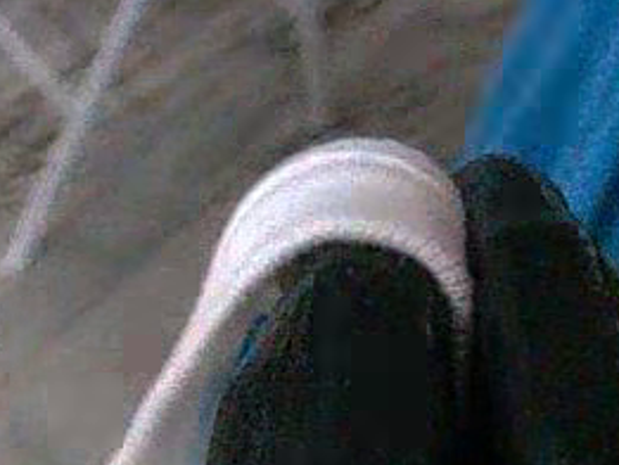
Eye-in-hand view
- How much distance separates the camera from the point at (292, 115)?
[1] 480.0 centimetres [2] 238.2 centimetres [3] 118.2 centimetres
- 3
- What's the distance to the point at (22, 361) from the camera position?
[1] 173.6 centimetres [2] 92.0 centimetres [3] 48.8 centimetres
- 2
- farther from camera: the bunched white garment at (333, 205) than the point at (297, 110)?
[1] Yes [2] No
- 2
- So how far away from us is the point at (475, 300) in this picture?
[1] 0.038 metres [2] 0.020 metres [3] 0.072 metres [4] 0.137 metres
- 3
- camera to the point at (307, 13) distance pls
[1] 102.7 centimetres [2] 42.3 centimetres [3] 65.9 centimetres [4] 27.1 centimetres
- 1
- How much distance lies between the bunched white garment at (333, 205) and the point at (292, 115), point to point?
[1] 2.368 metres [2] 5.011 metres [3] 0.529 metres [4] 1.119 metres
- 4
